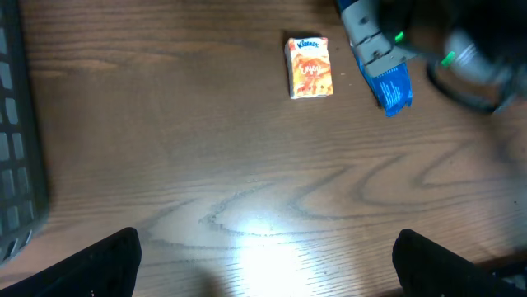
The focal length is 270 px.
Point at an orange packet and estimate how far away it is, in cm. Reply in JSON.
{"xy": [306, 50], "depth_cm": 33.5}
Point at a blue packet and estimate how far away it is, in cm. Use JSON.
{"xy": [390, 86], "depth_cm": 36.4}
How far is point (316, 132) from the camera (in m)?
0.373
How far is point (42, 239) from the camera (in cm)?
32.3
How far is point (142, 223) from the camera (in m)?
0.342
